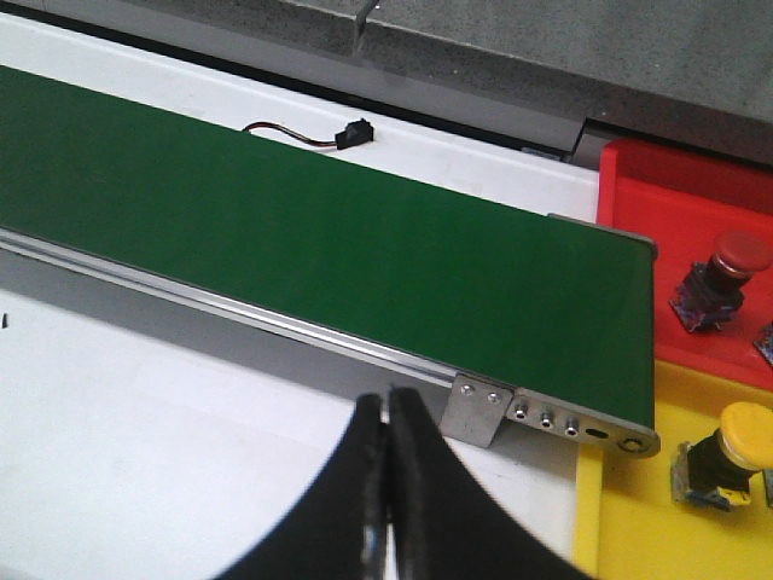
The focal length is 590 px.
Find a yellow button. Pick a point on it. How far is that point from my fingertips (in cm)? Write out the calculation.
Where the fingertips would meet: pixel (398, 439), depth ≈ 11.7 cm
Yellow button: pixel (744, 422), depth ≈ 32.3 cm
Forward = object depth - fingertip depth = 32.3 - 11.7 = 20.6 cm
Right of the fingertips ≈ 19.2 cm
Down from the fingertips ≈ 4.7 cm
Distance = sqrt(forward^2 + right^2 + down^2) = sqrt(20.6^2 + 19.2^2 + 4.7^2) = 28.5 cm
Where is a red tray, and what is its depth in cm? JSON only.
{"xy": [680, 198], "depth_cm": 56.4}
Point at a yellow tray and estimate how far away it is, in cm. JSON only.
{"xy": [634, 534], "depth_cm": 35.2}
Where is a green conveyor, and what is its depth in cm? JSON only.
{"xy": [503, 295], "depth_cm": 37.5}
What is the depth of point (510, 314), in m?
0.365
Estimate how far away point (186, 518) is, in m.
0.334
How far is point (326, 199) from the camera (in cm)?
41.6
